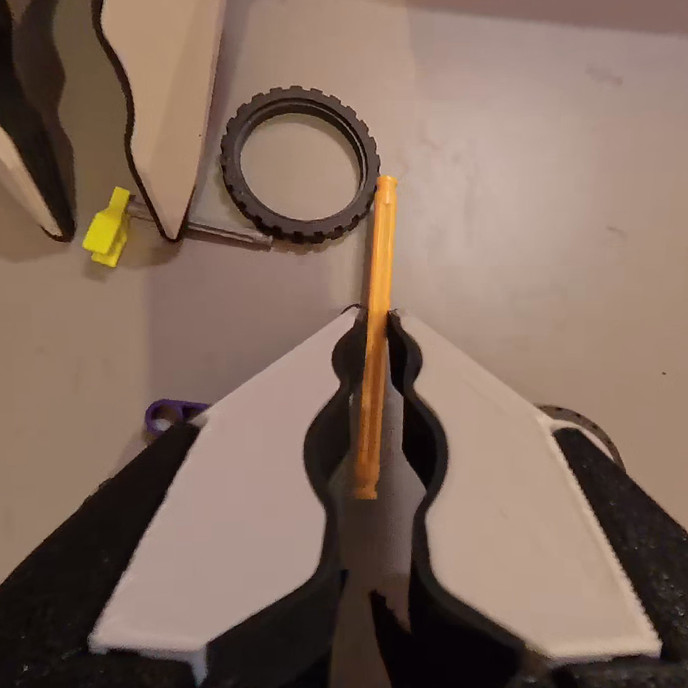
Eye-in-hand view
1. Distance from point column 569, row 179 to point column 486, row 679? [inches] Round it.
6 in
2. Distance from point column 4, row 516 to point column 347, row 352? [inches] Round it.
4 in
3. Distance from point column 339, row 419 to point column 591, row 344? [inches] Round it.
4 in
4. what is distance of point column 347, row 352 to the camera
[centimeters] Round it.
12 cm
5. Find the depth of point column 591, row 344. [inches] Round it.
7 in
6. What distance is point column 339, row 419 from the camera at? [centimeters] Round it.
10 cm
